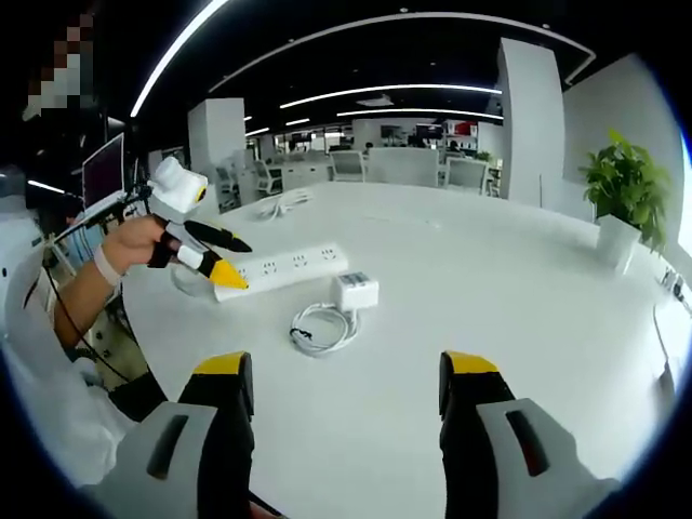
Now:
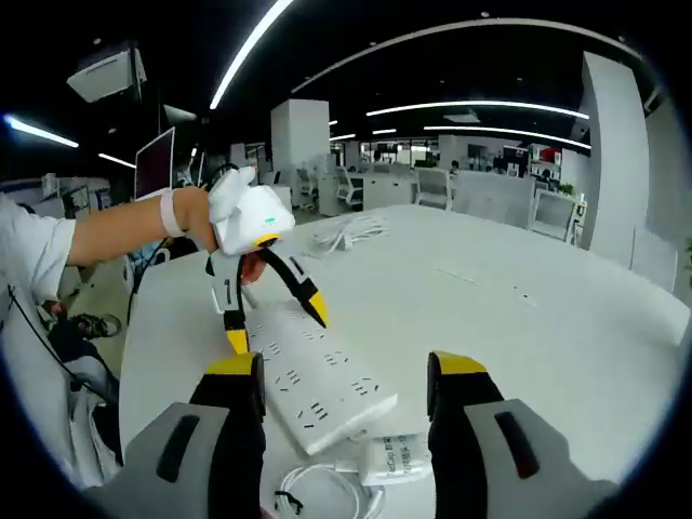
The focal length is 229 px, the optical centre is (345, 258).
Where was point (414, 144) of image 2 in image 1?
[328, 131]
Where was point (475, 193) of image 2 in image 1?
[387, 166]
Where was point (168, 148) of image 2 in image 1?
[117, 153]
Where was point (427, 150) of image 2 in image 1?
[341, 135]
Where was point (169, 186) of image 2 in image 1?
[121, 189]
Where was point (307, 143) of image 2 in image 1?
[224, 141]
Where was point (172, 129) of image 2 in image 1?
[121, 135]
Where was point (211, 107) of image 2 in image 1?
[131, 115]
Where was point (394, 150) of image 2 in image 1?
[308, 139]
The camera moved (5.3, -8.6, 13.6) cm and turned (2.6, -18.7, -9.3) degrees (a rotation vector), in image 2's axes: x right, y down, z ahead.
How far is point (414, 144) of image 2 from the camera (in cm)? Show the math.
Same point in image 1: (328, 131)
Lens distortion: too large to triangulate
Depth ≈ 484.6 cm
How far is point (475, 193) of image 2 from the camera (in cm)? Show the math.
Same point in image 1: (387, 166)
Lens distortion: too large to triangulate
Depth ≈ 105.6 cm
